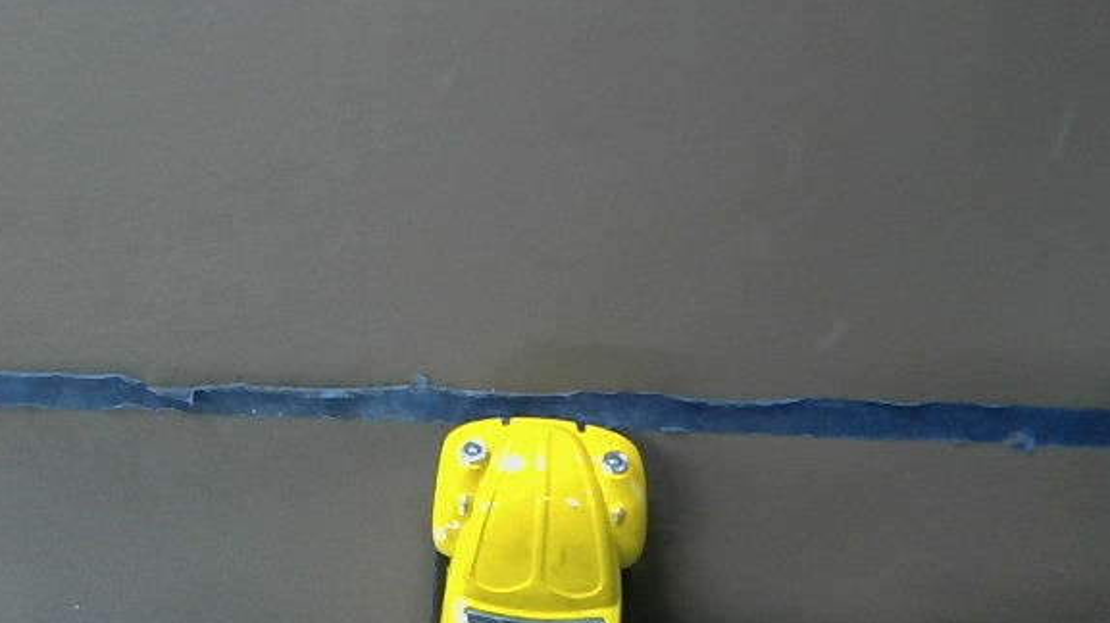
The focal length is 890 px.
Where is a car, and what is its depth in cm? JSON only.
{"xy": [541, 497], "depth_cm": 19.0}
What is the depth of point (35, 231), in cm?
21.0
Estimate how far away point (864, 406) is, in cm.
21.3
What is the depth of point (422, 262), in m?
0.210
